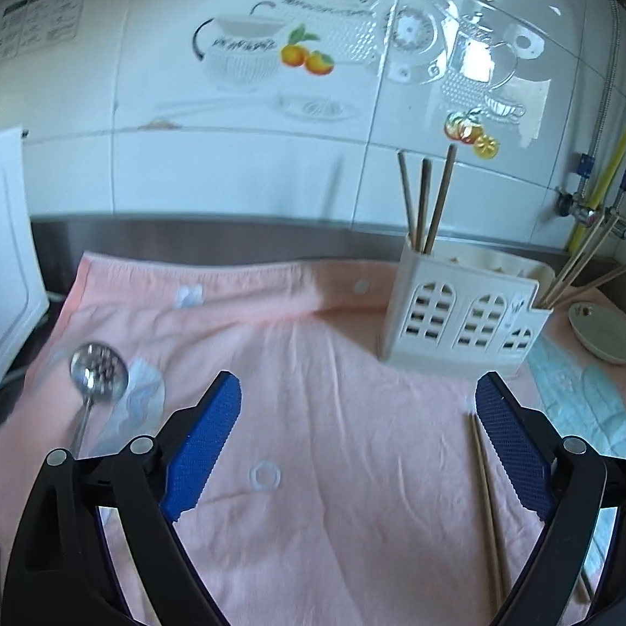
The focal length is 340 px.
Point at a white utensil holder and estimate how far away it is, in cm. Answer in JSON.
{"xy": [462, 315], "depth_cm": 34.5}
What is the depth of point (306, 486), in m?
0.233
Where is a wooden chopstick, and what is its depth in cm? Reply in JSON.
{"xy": [431, 229], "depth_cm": 30.3}
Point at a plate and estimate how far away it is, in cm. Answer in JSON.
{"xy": [604, 330], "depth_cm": 52.3}
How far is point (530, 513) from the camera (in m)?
0.226
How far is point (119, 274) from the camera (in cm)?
34.8
